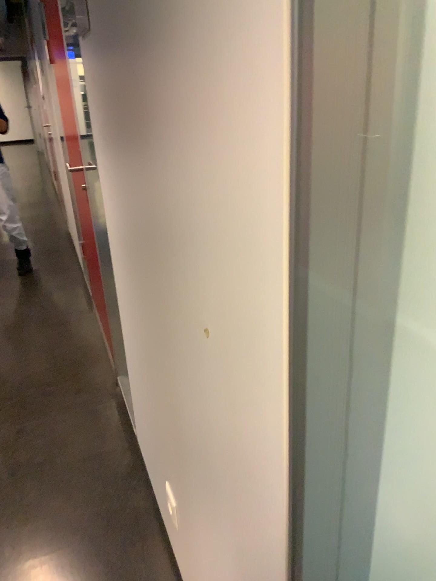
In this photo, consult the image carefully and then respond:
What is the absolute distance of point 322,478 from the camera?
437 mm

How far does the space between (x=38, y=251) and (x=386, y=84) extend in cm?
442

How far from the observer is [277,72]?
343 millimetres

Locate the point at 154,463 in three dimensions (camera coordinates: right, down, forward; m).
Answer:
(-0.19, 0.55, 1.49)

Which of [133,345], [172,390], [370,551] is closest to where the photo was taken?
[370,551]

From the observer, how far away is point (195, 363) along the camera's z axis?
0.73 meters

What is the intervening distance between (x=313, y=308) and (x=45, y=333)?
2.83 metres

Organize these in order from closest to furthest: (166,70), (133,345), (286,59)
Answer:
1. (286,59)
2. (166,70)
3. (133,345)

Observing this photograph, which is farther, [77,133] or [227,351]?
[77,133]

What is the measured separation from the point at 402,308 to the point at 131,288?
0.91 meters

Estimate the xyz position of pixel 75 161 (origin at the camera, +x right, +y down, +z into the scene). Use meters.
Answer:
(-0.58, -0.51, 2.00)

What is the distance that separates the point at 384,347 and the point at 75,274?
12.2ft

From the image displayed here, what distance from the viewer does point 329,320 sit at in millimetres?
406

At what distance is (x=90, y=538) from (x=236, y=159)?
1.56 metres

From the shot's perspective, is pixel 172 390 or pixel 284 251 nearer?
pixel 284 251

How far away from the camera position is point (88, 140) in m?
1.95

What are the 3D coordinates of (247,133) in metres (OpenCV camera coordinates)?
(0.03, -0.13, 0.41)

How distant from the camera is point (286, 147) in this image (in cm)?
35

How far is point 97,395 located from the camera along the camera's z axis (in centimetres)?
235

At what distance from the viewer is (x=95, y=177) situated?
213 centimetres

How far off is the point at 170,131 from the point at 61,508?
5.08 feet

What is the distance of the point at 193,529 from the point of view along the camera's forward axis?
104cm

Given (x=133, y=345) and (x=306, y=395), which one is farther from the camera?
(x=133, y=345)
